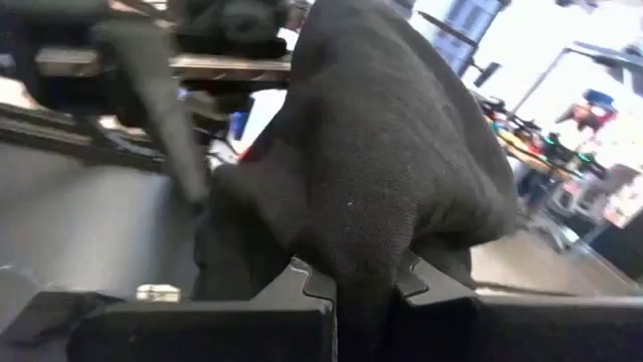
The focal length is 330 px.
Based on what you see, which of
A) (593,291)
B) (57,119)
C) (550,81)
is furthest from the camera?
(550,81)

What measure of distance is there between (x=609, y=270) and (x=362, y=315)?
17.521 feet

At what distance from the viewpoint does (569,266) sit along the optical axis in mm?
3474

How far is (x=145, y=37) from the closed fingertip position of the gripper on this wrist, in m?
0.111

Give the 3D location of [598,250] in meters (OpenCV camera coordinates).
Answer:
(3.350, 0.880, 3.868)

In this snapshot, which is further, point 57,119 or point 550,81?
point 550,81

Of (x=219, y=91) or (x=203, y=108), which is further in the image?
(x=203, y=108)

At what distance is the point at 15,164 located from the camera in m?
0.441

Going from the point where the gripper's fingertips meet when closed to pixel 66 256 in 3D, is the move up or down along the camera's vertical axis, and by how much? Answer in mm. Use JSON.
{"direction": "down", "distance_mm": 71}

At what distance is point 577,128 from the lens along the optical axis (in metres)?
3.579

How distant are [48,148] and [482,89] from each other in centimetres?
447.0

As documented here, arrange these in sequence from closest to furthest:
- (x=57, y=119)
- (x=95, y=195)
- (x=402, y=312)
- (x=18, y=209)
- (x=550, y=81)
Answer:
(x=402, y=312)
(x=18, y=209)
(x=95, y=195)
(x=57, y=119)
(x=550, y=81)

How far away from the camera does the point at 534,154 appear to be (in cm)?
312.7

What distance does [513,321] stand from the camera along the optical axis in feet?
0.114

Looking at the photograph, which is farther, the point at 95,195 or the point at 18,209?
the point at 95,195

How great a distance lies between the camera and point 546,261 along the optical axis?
10.856 feet

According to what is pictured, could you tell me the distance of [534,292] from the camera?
8.766ft

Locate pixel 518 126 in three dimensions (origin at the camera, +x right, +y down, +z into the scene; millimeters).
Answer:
(2194, -565, 3555)

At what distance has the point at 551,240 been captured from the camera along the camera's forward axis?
3832 mm

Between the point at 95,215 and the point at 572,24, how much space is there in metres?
5.783

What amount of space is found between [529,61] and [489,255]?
3007 mm

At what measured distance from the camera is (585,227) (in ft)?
12.850

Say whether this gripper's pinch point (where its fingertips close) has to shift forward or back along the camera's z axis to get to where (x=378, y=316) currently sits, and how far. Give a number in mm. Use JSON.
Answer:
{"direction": "back", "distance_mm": 35}

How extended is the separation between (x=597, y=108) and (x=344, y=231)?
4.729 m

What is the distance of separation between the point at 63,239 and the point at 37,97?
1.036 ft

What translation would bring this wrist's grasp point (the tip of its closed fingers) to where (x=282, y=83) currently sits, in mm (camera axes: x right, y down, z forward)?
(-32, -73, 79)

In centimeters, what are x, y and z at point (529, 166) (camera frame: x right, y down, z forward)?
(190.5, -10.2, 292.5)
